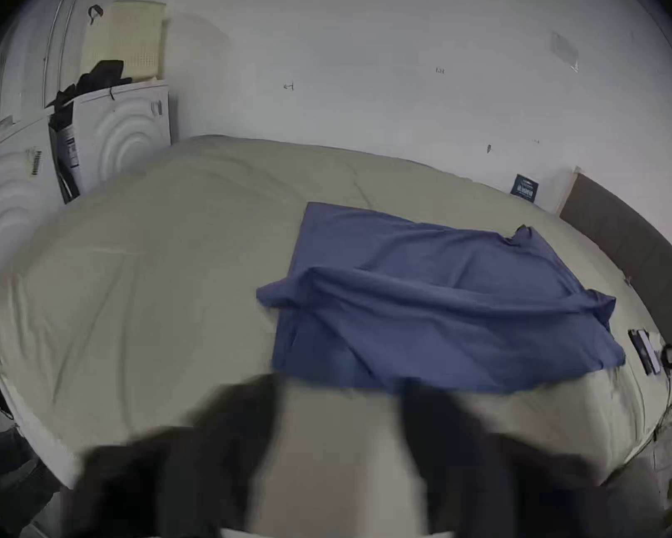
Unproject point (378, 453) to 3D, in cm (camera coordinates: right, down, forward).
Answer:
(3.1, 13.6, 13.8)

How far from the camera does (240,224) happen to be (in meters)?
0.333

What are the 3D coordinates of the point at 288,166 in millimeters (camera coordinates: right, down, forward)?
(-126, -272, 582)

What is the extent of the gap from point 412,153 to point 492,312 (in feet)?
3.279

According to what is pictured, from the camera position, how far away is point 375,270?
290 mm

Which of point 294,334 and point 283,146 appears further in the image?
point 283,146

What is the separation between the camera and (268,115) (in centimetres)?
93.1

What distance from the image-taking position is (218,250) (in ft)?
0.926

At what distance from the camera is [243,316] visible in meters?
0.213

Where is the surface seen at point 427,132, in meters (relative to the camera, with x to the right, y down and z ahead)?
(0.411, -0.627, 0.916)

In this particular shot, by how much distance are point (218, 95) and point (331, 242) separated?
44.50 inches

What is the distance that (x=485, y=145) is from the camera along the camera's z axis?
89.9 cm

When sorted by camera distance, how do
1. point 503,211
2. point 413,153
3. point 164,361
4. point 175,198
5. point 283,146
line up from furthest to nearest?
point 413,153 → point 283,146 → point 503,211 → point 175,198 → point 164,361

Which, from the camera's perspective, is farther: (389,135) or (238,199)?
(389,135)

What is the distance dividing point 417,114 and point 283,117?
1.989 ft

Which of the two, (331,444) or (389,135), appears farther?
(389,135)

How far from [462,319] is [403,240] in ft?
0.571

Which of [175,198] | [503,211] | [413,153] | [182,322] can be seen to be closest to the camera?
[182,322]

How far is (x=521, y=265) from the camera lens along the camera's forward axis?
0.336 meters

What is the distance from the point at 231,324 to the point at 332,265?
135mm

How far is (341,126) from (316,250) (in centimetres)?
89.0

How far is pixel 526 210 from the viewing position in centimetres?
77.9

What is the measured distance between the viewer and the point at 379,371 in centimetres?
18.6
